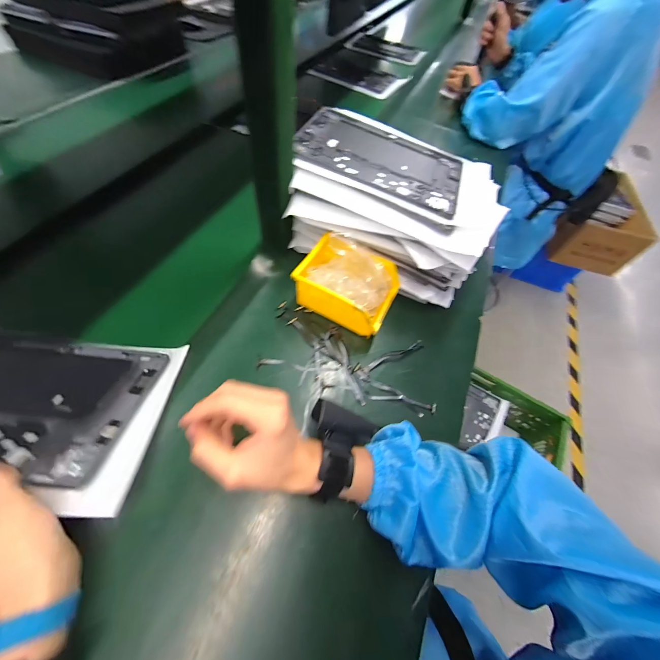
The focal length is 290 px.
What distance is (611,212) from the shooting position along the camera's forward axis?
4.388 feet

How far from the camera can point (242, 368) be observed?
39.6 cm

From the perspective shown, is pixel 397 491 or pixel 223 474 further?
pixel 397 491

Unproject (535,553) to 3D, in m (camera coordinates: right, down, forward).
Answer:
(0.172, 0.186, 0.244)

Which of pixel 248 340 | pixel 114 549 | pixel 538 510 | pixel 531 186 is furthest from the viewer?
pixel 531 186

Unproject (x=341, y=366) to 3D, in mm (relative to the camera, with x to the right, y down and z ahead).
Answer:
(16, 52, 412)

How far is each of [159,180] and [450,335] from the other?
642 millimetres

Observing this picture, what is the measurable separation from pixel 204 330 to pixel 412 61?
1370 mm

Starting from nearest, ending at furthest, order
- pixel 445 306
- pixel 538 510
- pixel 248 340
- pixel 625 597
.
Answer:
pixel 625 597
pixel 538 510
pixel 248 340
pixel 445 306

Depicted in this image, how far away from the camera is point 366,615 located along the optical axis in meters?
0.328

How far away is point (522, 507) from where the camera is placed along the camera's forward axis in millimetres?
261

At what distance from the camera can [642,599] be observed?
0.666ft

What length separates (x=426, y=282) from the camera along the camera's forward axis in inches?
18.20

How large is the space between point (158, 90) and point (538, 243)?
4.317 ft

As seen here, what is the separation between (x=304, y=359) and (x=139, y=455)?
21.3cm

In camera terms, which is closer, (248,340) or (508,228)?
(248,340)

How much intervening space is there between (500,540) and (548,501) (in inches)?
2.28

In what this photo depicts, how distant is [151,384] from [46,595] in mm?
186

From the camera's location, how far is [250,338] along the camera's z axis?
419mm

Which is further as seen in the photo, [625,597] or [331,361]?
[331,361]

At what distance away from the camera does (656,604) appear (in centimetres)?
19.7

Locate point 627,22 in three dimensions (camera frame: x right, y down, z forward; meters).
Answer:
(0.624, -0.645, 0.612)

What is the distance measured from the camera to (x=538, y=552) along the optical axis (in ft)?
0.793
